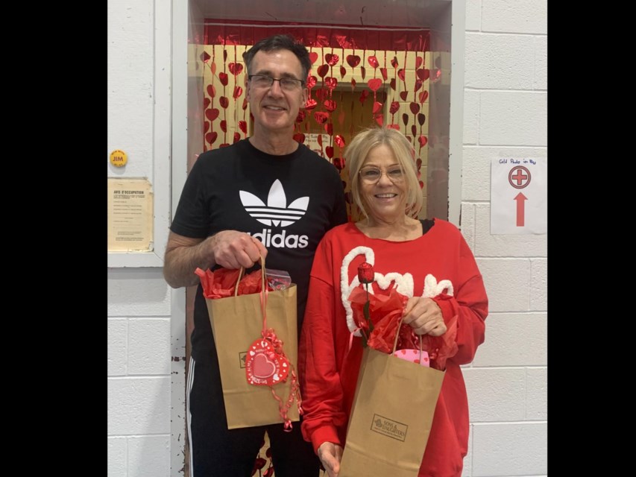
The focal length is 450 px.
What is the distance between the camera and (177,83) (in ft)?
5.70

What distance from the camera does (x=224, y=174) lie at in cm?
142

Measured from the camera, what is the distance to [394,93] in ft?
6.18

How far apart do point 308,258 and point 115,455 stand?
1166 mm

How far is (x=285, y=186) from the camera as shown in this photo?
1.41 meters

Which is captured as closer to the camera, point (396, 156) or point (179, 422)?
point (396, 156)

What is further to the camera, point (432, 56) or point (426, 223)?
point (432, 56)

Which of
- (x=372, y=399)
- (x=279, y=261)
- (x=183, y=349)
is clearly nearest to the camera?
(x=372, y=399)

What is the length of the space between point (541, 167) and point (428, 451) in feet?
4.11

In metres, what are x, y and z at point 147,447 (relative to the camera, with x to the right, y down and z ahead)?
(-0.67, 0.83, 1.78)

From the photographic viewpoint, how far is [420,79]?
75.2 inches

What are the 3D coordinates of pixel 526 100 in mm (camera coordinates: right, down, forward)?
(866, -573, 1837)

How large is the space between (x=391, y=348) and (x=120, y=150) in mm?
1280

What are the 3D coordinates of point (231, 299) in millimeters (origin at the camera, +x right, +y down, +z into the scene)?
(-230, 164, 1195)

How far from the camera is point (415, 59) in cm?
192

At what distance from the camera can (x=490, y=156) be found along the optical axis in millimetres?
1828

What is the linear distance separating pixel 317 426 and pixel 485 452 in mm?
1018

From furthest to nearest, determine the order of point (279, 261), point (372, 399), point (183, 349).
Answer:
point (183, 349), point (279, 261), point (372, 399)

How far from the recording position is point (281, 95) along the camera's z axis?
1377 millimetres

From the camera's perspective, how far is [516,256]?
6.11ft

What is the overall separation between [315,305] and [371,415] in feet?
1.08

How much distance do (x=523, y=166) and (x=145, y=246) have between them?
1563mm

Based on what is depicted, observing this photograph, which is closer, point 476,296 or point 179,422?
point 476,296
